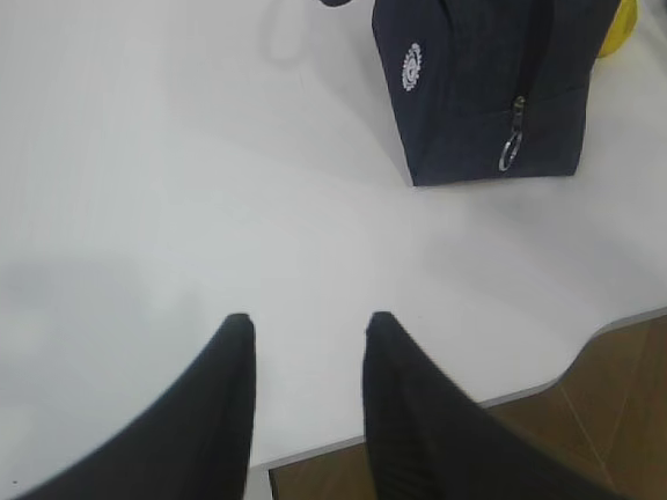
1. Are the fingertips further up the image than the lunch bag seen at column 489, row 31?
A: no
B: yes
A
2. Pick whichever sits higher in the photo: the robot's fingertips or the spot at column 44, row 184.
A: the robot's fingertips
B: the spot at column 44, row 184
B
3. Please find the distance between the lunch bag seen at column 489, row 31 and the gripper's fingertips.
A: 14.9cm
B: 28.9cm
B
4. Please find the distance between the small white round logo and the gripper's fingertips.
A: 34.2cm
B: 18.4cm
A
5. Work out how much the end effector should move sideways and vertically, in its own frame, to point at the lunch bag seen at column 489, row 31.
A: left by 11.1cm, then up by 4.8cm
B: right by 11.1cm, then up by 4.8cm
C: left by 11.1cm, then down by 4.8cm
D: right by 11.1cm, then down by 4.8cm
B
